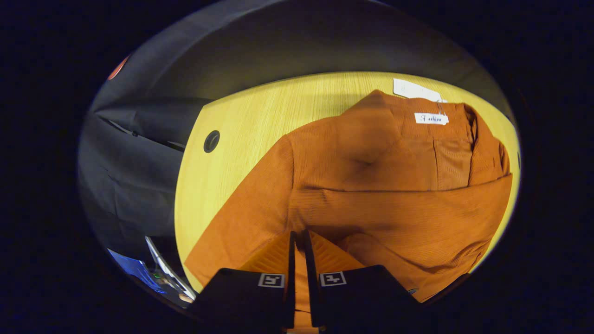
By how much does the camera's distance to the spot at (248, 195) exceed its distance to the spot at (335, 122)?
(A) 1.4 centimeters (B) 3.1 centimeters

B

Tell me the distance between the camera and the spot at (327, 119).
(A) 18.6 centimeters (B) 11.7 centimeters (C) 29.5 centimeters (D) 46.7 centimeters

A

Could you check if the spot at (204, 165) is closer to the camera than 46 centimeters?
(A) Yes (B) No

A

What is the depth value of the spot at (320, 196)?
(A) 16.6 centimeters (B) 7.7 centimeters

A

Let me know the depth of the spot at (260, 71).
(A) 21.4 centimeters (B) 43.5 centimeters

A

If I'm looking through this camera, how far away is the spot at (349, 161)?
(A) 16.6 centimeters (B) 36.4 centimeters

A

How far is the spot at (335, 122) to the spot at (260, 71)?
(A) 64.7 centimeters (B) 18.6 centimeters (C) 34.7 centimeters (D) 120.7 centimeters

B

